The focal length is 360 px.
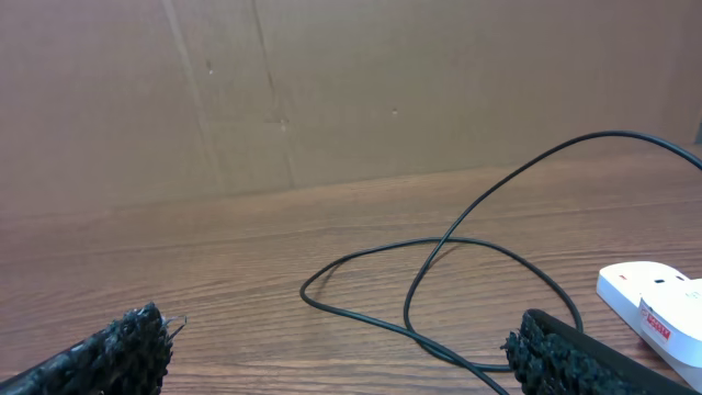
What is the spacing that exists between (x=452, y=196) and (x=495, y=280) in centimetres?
19.2

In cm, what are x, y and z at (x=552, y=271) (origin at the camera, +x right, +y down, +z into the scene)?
(20.8, 7.7, 35.9)

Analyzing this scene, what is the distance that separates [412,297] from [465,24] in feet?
1.34

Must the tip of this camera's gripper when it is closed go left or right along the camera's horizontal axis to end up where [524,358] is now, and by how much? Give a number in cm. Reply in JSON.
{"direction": "right", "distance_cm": 4.6}

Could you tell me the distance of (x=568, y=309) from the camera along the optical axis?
1.024 ft

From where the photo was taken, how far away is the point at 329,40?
55.1 cm

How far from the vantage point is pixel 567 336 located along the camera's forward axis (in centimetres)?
7.6

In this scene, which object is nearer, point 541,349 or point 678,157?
point 541,349

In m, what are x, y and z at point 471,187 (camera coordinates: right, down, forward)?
(0.190, -0.014, 0.549)

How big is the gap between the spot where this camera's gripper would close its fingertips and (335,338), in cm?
25.0

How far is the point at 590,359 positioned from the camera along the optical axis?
0.07 m

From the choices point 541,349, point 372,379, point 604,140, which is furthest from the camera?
point 604,140

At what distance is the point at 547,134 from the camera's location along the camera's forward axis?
58.0cm

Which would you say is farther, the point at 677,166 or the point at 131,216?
the point at 131,216

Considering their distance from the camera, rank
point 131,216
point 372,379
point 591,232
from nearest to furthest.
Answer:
point 372,379 → point 591,232 → point 131,216

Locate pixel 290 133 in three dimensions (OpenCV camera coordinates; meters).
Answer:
(-0.100, -0.109, 0.617)

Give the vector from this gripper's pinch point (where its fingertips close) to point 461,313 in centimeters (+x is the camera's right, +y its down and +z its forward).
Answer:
(10.6, 7.4, 23.4)

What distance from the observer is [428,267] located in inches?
15.63

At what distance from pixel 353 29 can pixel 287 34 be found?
103 mm

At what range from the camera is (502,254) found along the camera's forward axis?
1.300ft

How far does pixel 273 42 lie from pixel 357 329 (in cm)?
45.0

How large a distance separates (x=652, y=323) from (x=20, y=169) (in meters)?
0.98

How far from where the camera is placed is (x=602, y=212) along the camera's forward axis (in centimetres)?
43.7

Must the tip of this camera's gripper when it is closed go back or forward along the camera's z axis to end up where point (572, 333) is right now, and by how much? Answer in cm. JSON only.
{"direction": "back", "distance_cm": 1.8}

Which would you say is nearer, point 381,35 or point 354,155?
point 381,35

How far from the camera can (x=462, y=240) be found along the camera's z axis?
16.92 inches

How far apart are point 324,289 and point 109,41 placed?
1.793ft
